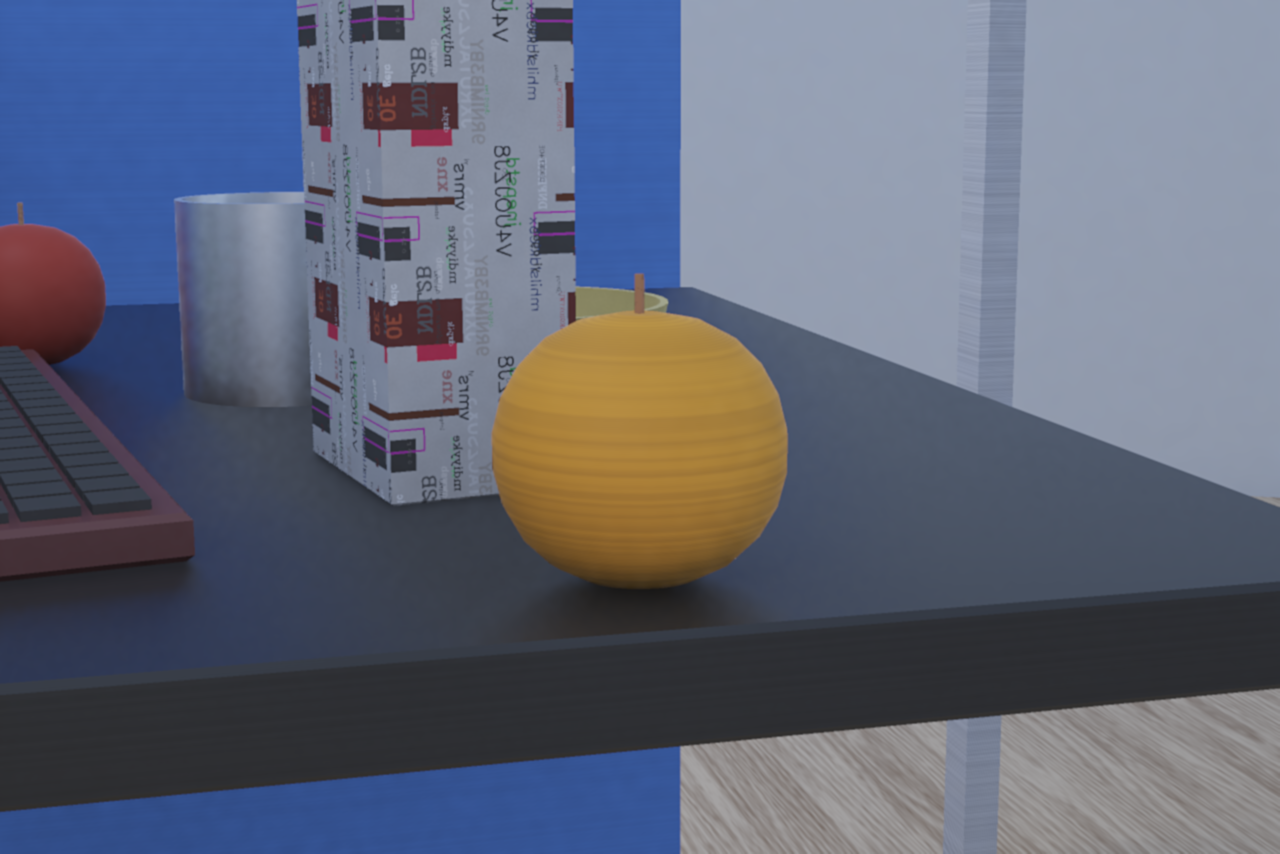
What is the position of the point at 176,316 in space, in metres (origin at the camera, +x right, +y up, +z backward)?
(-0.269, 0.064, -1.047)

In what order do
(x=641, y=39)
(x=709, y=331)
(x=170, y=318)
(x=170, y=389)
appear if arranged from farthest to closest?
(x=641, y=39), (x=170, y=318), (x=170, y=389), (x=709, y=331)

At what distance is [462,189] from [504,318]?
43 millimetres

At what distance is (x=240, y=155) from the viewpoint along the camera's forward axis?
1174mm

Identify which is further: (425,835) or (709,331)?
(425,835)

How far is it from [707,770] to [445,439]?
73.78 inches

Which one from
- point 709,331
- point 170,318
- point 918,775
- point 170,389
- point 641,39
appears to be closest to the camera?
point 709,331

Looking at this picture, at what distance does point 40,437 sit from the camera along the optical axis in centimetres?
60.3

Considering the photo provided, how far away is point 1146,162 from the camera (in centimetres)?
389.2

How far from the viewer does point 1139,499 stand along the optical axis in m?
0.575

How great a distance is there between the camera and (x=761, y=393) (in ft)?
1.499

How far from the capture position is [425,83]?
0.550m

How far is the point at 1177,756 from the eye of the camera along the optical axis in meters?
2.429

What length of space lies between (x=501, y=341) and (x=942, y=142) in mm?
3535

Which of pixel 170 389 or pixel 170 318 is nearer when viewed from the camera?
pixel 170 389

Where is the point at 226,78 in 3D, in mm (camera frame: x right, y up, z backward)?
(-266, 224, -1163)

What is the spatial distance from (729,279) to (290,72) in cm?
301.3

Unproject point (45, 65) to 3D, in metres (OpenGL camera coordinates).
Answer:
(-0.373, 0.227, -1.134)

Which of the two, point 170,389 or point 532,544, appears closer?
point 532,544

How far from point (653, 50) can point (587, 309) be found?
1.603ft

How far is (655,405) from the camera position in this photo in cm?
43.9

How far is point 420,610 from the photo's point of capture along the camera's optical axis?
455 millimetres

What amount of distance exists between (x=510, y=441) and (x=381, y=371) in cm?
12.4
